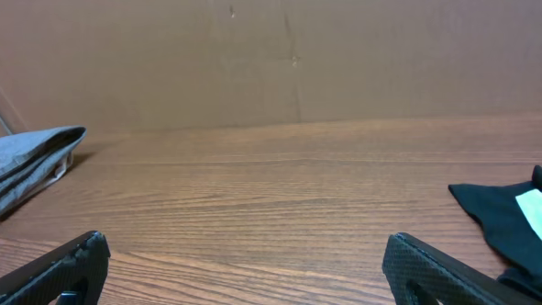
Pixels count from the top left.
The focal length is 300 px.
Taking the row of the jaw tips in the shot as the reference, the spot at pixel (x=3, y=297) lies below it.
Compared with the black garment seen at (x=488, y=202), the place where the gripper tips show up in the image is lower.
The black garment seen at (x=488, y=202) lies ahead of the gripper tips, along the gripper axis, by 20.0 cm.
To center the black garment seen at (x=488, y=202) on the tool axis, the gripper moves 27.0 cm to the right and 13.1 cm down.
